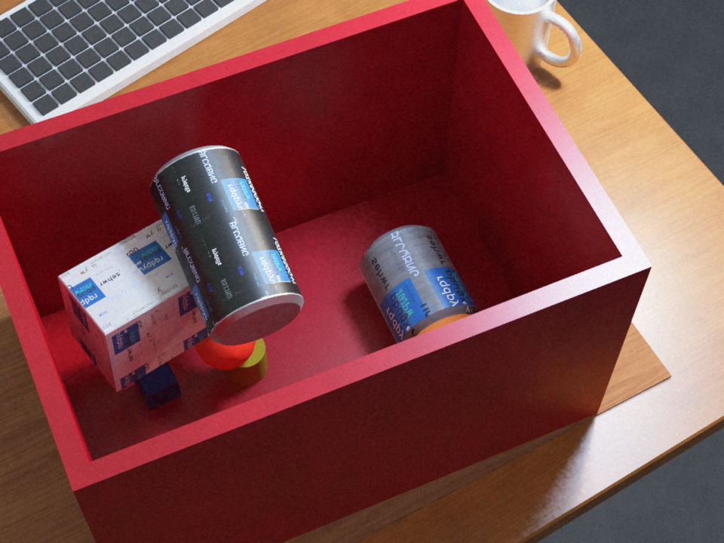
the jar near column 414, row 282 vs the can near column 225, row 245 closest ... The can
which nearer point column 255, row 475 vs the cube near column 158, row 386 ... Point column 255, row 475
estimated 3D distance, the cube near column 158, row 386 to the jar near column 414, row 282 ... 8.1 inches
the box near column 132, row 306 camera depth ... 36.6 inches
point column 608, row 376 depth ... 39.8 inches
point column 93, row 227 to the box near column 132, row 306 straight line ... 4.8 inches
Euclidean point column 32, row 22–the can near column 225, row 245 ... 17.6 inches
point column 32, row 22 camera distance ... 48.8 inches
